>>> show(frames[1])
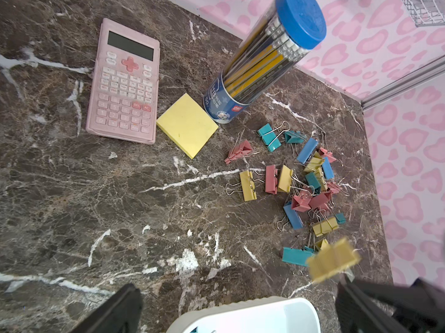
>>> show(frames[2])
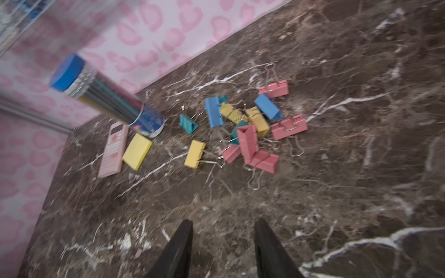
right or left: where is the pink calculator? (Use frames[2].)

Left

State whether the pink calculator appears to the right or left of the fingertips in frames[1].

Left

